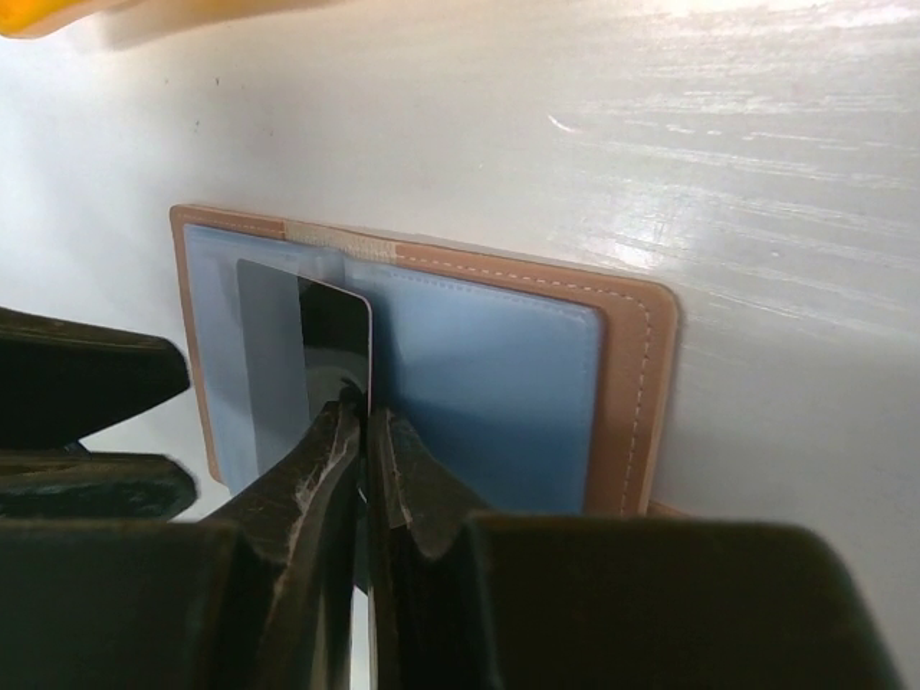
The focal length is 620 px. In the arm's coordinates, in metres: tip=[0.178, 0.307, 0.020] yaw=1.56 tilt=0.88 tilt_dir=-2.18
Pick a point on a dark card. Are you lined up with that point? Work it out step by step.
Dark card: at (334, 334)
Spot straight below the gripper: (365, 417)
Gap right in the picture ≈ -0.017 m
Gap up in the picture ≈ 0.015 m
Picture right, in the arm's axes = (cos(yaw), sin(yaw)) = (cos(1.56), sin(1.56)) = (0.011, 1.000)
Picture up, in the arm's axes = (-sin(yaw), cos(yaw)) = (-1.000, 0.011)
Move = gap right × picture right + gap up × picture up = -0.017 × (0.011, 1.000) + 0.015 × (-1.000, 0.011) = (-0.015, -0.017) m
New position = tip + move = (0.178, 0.307) + (-0.015, -0.017) = (0.163, 0.290) m
Length of the move = √((-0.015)² + (-0.017)²) = 0.023 m
Lined up (within 0.02 m)? 0.023 ≥ 0.02, so no
